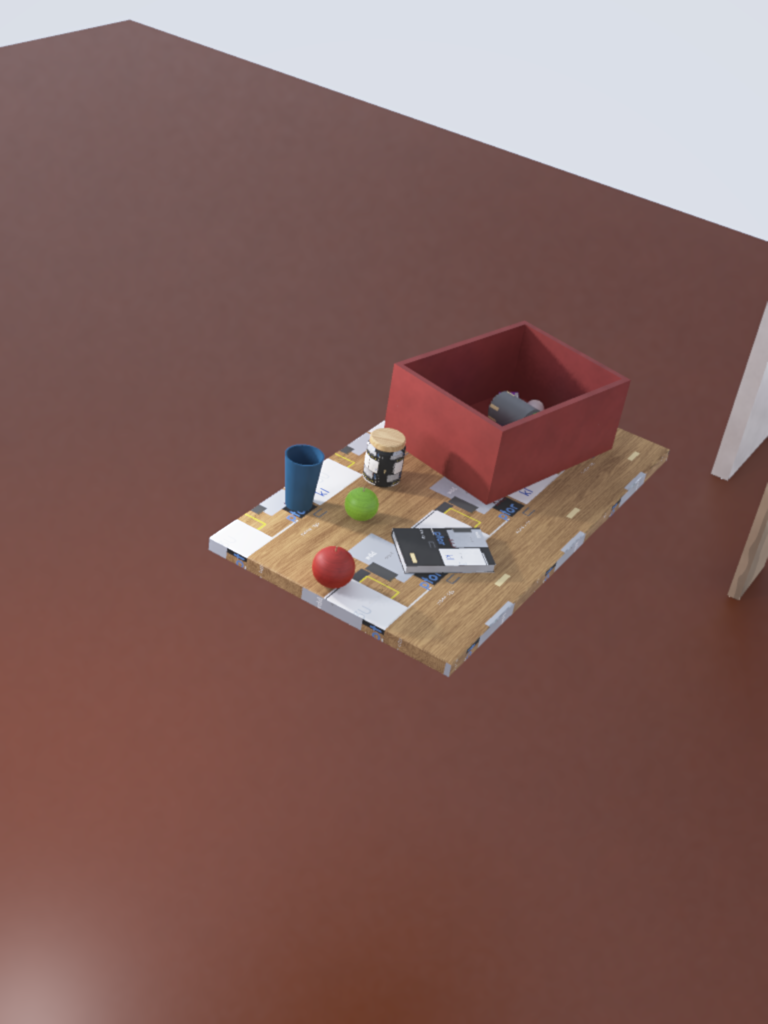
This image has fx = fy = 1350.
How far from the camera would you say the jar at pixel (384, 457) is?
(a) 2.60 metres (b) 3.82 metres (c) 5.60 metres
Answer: a
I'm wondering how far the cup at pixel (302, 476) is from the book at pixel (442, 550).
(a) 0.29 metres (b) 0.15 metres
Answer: a
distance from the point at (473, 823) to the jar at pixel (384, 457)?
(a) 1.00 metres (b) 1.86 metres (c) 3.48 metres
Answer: a
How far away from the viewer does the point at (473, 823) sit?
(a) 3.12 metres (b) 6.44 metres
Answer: a
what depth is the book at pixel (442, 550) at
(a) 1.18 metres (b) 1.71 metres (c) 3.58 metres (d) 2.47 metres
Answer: d
